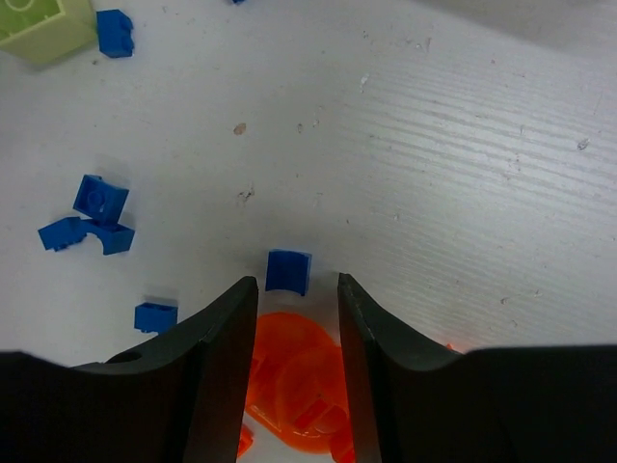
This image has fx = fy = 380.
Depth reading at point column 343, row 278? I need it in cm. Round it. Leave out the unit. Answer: 14
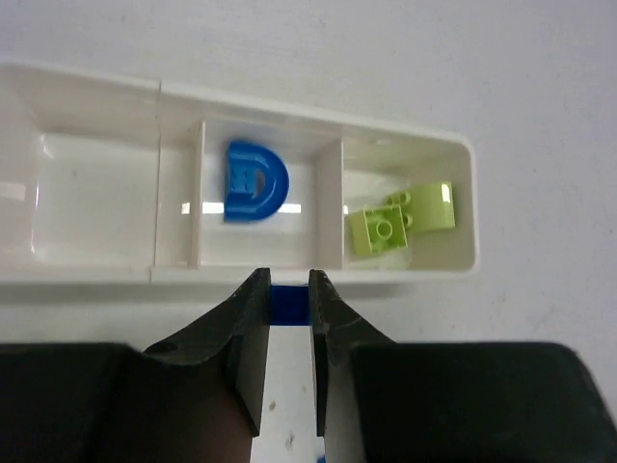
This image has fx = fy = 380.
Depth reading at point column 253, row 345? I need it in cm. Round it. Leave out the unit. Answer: 9
